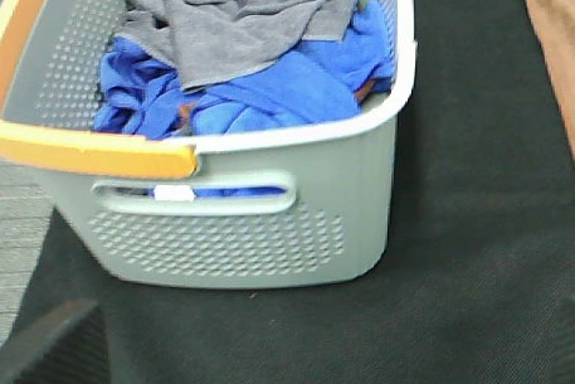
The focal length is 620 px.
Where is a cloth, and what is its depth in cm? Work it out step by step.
Position in the image: (220, 18)
Edge pixels: (121, 31), (352, 9)
Size in the image = sqrt((352 - 121)**2 + (31 - 9)**2) = 232 px
Physical size ~ 22.1 cm
Depth = focal length * physical size / size in the image = 620 * 22.1 / 232 = 59.1 cm
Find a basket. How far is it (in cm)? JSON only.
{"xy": [33, 97], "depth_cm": 42.7}
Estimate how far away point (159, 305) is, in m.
0.49
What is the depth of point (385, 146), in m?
0.37
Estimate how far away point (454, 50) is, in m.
0.65
